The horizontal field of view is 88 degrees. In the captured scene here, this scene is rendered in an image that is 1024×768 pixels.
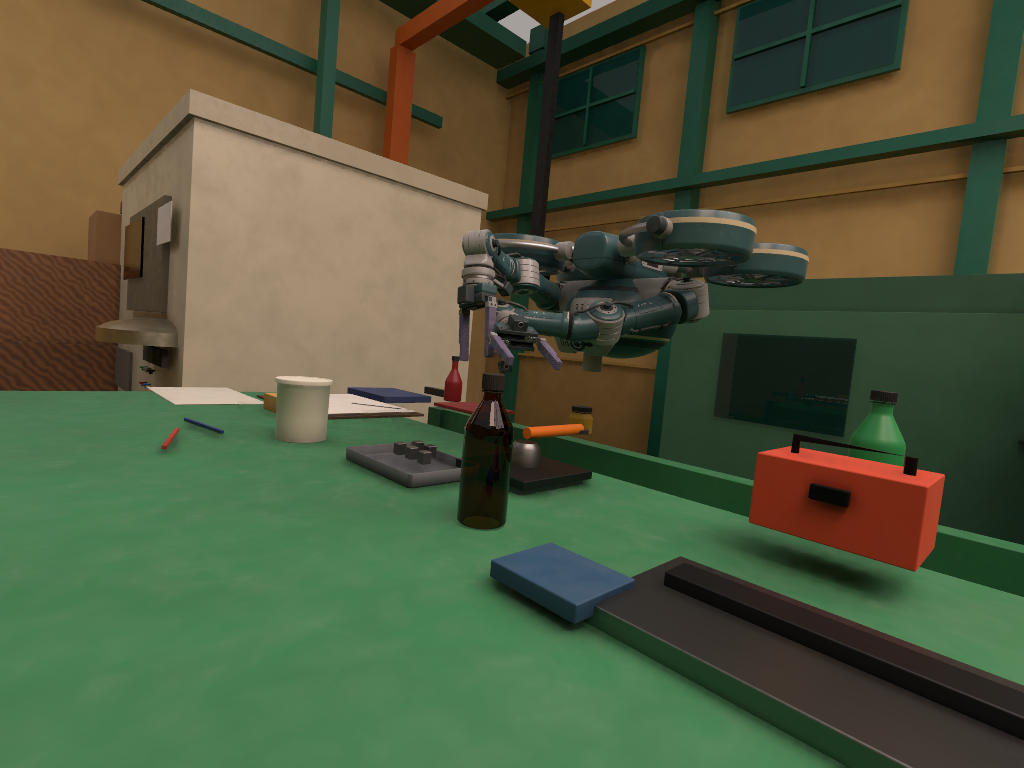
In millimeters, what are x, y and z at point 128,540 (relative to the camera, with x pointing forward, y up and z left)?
(553, -164, 403)

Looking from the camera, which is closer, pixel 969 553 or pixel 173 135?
pixel 969 553

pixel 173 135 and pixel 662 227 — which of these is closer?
pixel 662 227

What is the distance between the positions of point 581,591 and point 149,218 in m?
3.144

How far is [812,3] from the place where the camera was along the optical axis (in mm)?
4507

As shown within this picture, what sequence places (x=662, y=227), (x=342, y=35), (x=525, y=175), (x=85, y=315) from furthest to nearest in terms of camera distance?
(x=525, y=175) → (x=342, y=35) → (x=85, y=315) → (x=662, y=227)

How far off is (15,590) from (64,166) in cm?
532.1

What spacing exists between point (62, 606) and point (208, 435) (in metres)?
0.721

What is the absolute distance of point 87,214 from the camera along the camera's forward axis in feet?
14.334

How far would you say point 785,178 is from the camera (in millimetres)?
4765

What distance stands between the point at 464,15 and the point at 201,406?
4.917 m

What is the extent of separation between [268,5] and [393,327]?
4.328 m

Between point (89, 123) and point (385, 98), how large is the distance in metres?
2.700

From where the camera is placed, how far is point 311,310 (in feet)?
8.713

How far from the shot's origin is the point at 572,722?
34.1cm

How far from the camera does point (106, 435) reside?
1007mm

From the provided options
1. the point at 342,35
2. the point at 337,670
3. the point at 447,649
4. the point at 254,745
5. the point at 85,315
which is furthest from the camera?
the point at 342,35

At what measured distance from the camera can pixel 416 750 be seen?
306mm

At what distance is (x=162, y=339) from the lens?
2320 millimetres

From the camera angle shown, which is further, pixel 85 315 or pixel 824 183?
pixel 824 183

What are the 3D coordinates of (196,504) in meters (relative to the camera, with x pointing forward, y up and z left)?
(0.678, -0.155, 0.406)

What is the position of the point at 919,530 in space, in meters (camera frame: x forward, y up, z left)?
(0.538, -0.150, -0.416)

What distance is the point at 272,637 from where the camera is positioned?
404 mm
